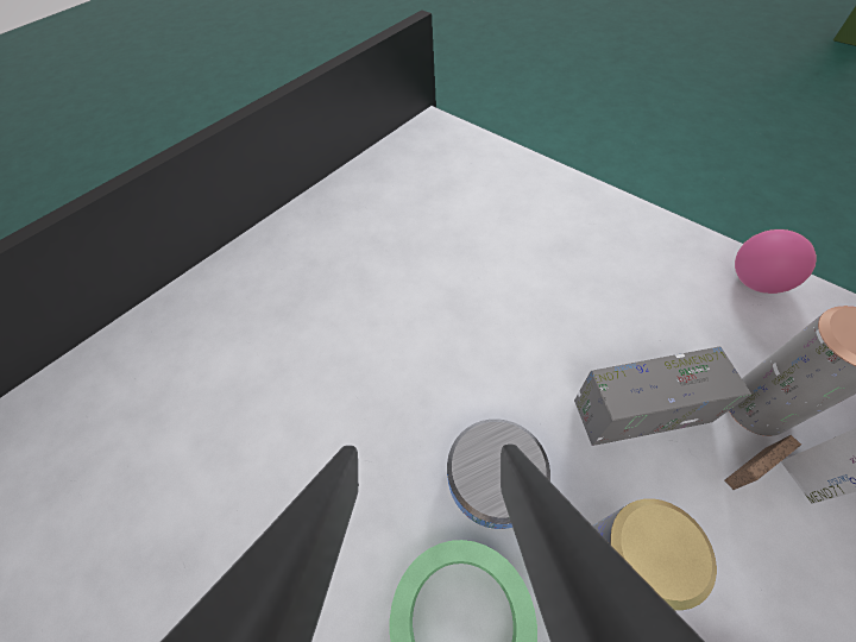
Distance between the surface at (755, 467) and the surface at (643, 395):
0.10 m
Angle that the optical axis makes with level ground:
56°
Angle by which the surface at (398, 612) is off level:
0°
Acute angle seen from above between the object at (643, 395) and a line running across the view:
10°
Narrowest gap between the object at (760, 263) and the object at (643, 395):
0.13 m
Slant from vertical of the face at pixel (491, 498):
90°
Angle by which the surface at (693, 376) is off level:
0°
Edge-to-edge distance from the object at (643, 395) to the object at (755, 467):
0.04 m
